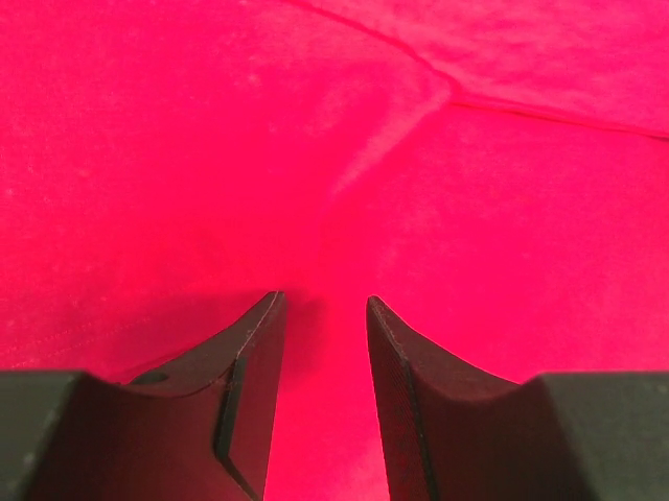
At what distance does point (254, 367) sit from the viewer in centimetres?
9.5

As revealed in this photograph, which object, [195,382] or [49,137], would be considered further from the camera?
[49,137]

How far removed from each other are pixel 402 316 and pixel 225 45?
0.14 m

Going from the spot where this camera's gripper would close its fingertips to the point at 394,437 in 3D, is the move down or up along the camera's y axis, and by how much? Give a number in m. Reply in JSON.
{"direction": "down", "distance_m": 0.022}

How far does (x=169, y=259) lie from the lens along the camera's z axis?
17.0 centimetres

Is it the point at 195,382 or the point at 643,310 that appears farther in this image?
the point at 643,310

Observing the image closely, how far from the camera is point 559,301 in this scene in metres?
0.21

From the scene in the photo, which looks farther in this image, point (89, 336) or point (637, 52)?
point (637, 52)

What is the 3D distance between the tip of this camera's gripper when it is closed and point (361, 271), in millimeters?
40

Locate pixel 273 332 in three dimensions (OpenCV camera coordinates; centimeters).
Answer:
(-1.6, 2.4, 12.5)

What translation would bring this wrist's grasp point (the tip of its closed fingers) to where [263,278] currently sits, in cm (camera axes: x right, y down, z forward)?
(-2.5, -0.8, 2.6)

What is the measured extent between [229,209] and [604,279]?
19.3 centimetres

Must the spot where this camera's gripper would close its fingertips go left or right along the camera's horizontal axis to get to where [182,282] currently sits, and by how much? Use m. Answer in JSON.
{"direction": "left", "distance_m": 0.059}

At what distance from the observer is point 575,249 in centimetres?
20.8

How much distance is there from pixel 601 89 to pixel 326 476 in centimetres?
23.6

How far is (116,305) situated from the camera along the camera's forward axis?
168 mm

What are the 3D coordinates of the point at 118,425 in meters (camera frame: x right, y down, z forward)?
(-0.021, 0.017, 0.041)

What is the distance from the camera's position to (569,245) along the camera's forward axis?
0.21m

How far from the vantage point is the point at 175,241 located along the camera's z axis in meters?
0.17

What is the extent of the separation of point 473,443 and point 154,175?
0.522 ft

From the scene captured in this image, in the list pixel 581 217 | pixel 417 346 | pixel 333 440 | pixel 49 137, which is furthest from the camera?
pixel 581 217

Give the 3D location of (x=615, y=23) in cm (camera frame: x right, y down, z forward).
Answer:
(15.0, -12.0, 21.1)

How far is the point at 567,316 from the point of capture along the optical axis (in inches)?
8.16

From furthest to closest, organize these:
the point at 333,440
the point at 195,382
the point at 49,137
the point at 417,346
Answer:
the point at 333,440 → the point at 49,137 → the point at 417,346 → the point at 195,382

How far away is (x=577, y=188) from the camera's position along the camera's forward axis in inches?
8.17

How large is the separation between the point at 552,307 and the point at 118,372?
0.671ft
